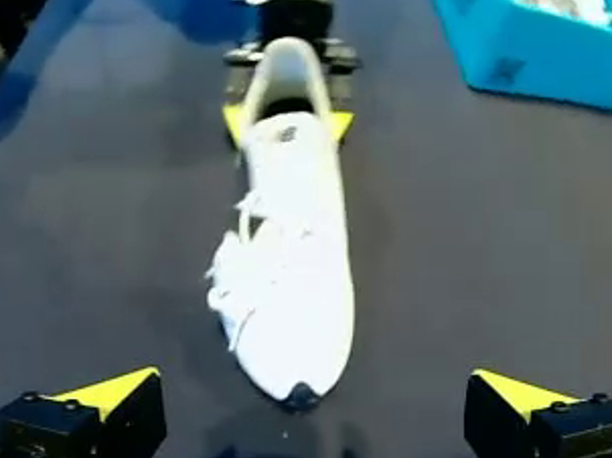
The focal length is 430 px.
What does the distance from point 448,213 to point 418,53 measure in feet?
0.804

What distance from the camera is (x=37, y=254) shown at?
0.362 m

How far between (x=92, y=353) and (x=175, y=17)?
454 mm

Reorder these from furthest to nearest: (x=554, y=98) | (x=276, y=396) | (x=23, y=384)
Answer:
(x=554, y=98) → (x=23, y=384) → (x=276, y=396)

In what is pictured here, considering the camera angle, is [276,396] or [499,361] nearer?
[276,396]

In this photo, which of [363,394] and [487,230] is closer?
[363,394]

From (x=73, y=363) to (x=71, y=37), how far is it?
1.503 ft

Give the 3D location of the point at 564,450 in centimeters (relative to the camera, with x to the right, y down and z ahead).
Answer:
(5.0, 4.4, 6.5)

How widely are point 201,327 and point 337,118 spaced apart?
0.754ft

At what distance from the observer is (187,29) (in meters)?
0.517

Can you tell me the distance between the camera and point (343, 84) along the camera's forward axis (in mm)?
412

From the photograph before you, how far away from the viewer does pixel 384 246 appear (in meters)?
0.391

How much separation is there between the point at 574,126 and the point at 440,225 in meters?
0.283

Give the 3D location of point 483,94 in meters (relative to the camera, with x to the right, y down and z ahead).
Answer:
(0.227, -0.173, 0.496)

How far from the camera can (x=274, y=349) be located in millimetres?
286

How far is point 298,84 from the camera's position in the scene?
1.256ft

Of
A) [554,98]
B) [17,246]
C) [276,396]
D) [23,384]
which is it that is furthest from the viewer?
[554,98]

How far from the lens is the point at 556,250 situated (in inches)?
15.75

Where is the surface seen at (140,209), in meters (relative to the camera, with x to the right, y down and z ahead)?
(-0.160, -0.018, 0.392)

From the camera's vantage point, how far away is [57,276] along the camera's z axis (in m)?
0.354

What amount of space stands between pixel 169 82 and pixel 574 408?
1.642 feet

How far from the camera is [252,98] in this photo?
1.198ft

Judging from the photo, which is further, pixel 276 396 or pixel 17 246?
pixel 17 246
